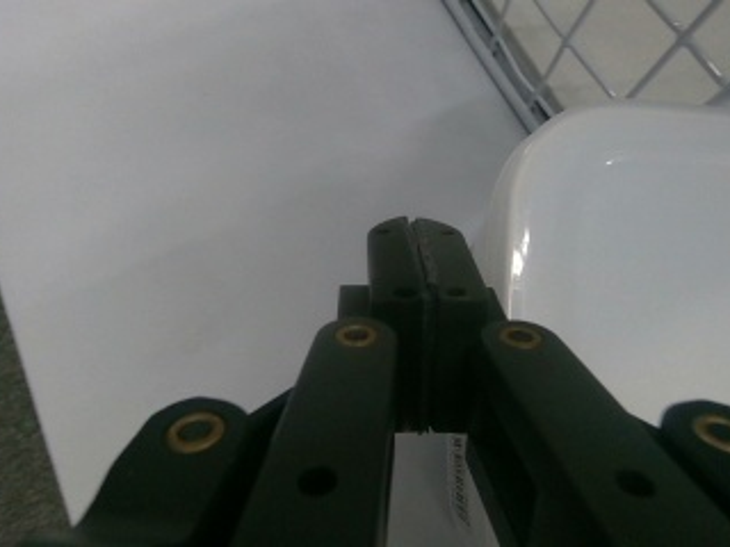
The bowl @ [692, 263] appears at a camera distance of 15.6 cm.
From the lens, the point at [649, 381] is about 14.7 cm away.
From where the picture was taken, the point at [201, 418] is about 6.3 cm away.
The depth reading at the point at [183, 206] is 15.5 cm.
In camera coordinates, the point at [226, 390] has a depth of 14.0 cm.
